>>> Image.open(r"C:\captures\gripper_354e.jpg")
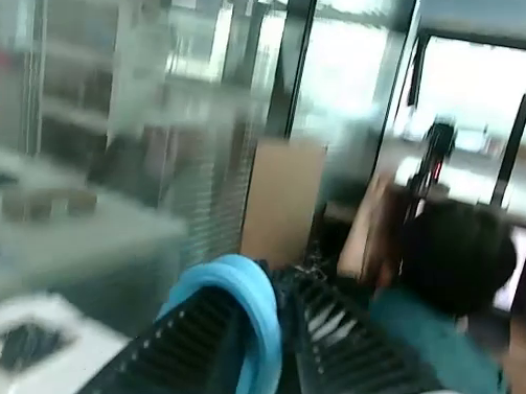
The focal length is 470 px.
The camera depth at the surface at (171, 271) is 1.119 m.
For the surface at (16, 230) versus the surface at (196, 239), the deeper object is the surface at (196, 239).
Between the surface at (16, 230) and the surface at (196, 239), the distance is 0.434 m.
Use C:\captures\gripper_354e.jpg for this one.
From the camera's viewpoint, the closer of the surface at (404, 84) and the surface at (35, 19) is the surface at (35, 19).
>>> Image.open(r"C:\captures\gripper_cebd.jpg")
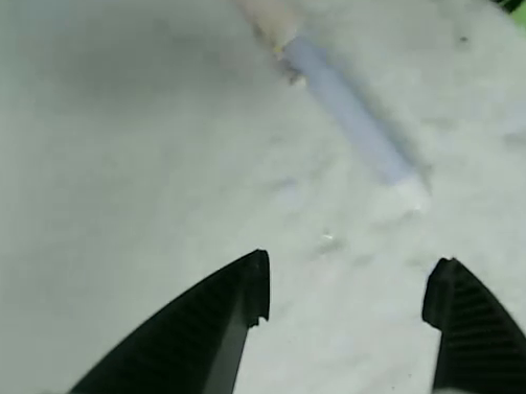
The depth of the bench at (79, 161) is 0.185 m.
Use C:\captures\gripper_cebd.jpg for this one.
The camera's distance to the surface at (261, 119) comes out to 0.182 m.
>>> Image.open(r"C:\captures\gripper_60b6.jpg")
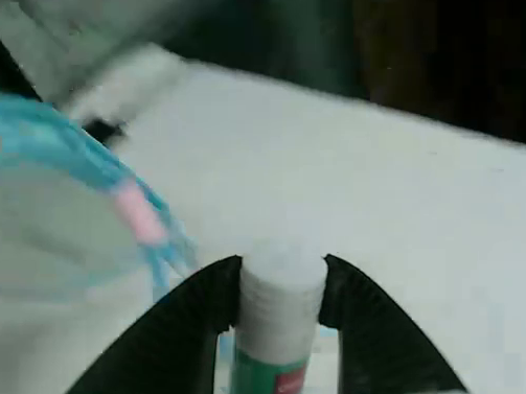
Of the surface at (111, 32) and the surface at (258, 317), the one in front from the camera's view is the surface at (258, 317).
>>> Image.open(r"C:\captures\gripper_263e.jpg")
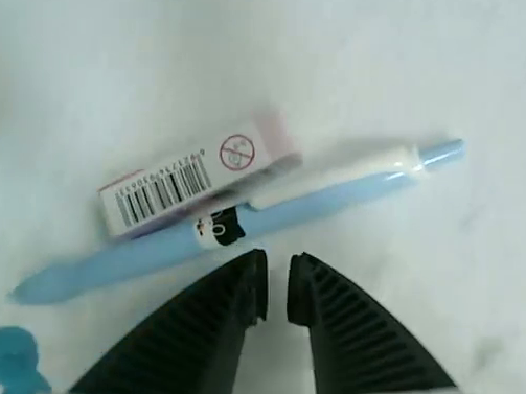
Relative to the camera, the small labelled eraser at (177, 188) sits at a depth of 0.147 m.
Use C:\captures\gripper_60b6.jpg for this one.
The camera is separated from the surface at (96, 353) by 0.367 m.
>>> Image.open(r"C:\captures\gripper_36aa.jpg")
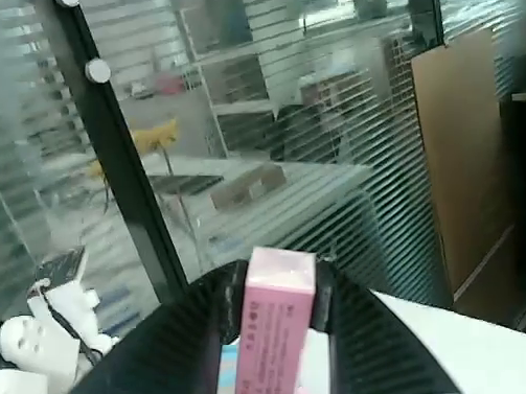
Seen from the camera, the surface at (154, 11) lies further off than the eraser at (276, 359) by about 0.601 m.
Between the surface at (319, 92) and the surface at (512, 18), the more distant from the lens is the surface at (512, 18).
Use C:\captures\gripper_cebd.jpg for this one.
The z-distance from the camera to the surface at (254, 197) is 0.190 m.
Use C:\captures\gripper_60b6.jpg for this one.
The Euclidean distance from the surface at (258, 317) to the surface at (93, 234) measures 0.358 m.
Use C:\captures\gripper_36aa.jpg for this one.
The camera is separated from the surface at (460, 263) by 1.341 m.
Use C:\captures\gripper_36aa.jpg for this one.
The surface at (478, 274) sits 1.412 m from the camera.
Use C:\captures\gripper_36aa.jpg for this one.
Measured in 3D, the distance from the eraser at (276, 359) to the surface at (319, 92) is 0.893 m.
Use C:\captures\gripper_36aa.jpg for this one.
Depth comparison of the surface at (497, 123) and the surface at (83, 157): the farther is the surface at (497, 123).
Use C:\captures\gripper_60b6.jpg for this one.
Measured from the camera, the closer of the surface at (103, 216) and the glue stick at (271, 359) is the glue stick at (271, 359).
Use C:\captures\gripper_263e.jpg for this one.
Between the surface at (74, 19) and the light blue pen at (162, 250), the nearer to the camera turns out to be the light blue pen at (162, 250).
